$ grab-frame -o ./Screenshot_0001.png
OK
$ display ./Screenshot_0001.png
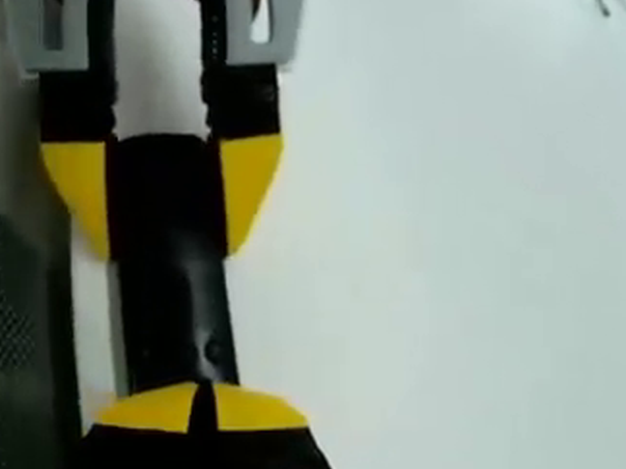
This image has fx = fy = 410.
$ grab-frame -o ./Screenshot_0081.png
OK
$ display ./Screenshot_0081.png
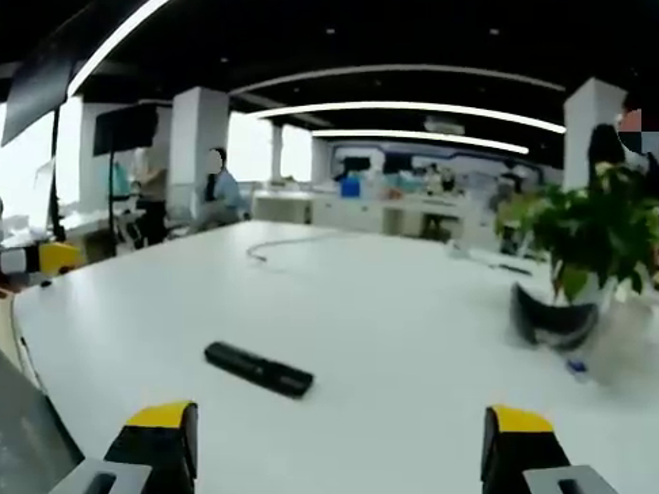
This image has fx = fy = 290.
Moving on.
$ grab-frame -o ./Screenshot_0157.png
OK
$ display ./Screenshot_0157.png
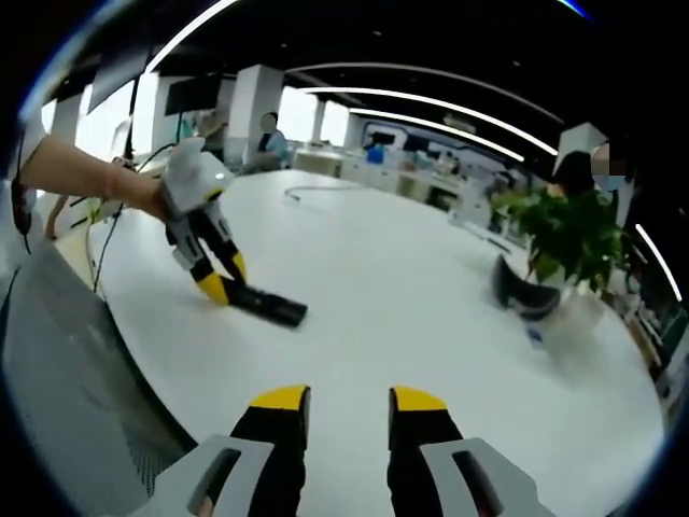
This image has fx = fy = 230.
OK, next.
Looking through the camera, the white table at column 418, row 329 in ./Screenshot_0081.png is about 44.0 cm away.
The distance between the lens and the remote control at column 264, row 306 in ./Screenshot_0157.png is 26.8 cm.
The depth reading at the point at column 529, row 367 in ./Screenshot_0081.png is 31.6 cm.
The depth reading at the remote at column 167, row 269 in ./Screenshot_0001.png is 13.2 cm.
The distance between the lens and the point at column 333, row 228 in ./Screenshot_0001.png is 17.5 cm.
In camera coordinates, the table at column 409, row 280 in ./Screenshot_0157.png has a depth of 40.7 cm.
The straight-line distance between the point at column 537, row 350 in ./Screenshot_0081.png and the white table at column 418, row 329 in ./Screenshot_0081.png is 21.3 cm.
